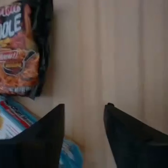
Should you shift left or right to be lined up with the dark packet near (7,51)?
left
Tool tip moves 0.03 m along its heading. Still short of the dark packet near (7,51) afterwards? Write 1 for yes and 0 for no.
1
